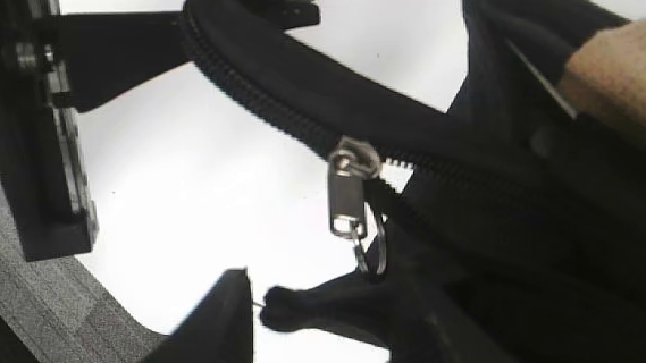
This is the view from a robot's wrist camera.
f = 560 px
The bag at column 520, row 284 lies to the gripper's right.
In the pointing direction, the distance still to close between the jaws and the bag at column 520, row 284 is 0.9 centimetres.
